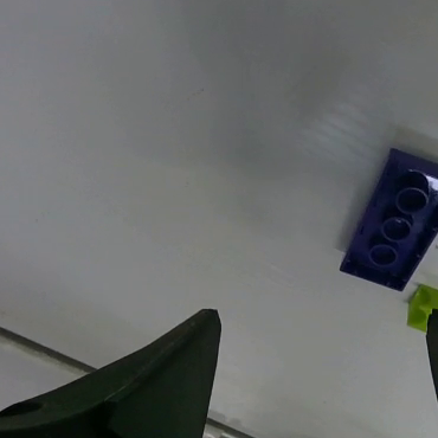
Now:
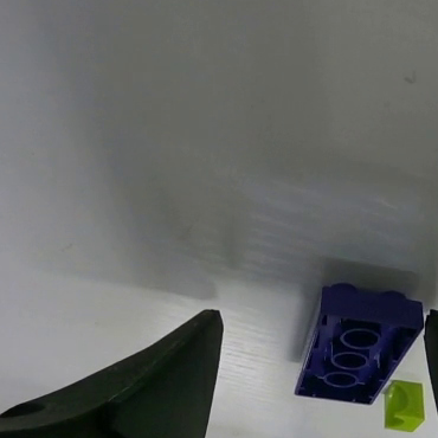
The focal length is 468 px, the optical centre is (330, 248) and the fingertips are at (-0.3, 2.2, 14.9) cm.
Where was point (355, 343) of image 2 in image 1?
[405, 207]
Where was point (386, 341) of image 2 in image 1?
[430, 208]
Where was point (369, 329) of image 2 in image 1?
[421, 189]
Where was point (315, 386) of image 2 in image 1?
[359, 261]
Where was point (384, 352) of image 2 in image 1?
[426, 220]
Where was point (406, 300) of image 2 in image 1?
out of view
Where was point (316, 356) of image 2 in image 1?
[368, 222]
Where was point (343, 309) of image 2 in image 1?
[403, 164]
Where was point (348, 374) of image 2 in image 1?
[391, 248]
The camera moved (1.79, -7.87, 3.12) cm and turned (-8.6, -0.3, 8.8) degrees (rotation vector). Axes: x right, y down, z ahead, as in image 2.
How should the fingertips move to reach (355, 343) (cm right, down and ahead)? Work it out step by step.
In image 1: (405, 207)
Lens distortion: small
Without the rotation = (405, 207) rotated by (8.6, 0.3, -8.8) degrees = (397, 123)
Shift in y = 123 − 343 = -220 px
Pixels from centre = 123 − 248 = -125 px
Depth = (focal length × move down − pixels from centre × move ahead) / shift = (468 × (-7.87) − (-125) × 3.12) / (-220) = (-3683.16 − (-390)) / (-220) = -3293.16 / (-220) = 15.0 cm
Right of the camera = (x − centre x) × depth / focal length = (355 − 330) × 15.0 / 468 = 0.8 cm
Down from the camera = (y − centre y) × depth / focal length = (343 − 248) × 15.0 / 468 = 3.0 cm
From the fingertips = (right, down, depth) − fingertips = (0.8, 3.0, 15.0) − (-0.3, 2.2, 14.9) = (1.1, 0.8, 0.1) cm
Between the fingers? yes
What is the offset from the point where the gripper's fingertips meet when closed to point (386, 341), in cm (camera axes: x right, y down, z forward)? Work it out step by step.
In image 1: (430, 208)
Lens distortion: small
Without the rotation = (430, 208) rotated by (8.6, 0.3, -8.8) degrees = (422, 120)
Shift in y = 120 − 341 = -221 px
Pixels from centre = 120 − 248 = -128 px
Depth = (focal length × move down − pixels from centre × move ahead) / shift = (468 × (-7.87) − (-128) × 3.12) / (-221) = (-3683.16 − (-399.36)) / (-221) = -3283.8 / (-221) = 14.9 cm
Right of the camera = (x − centre x) × depth / focal length = (386 − 330) × 14.9 / 468 = 1.8 cm
Down from the camera = (y − centre y) × depth / focal length = (341 − 248) × 14.9 / 468 = 3.0 cm
From the fingertips = (right, down, depth) − fingertips = (1.8, 3.0, 14.9) − (-0.3, 2.2, 14.9) = (2.1, 0.8, 0.0) cm
Between the fingers? maybe
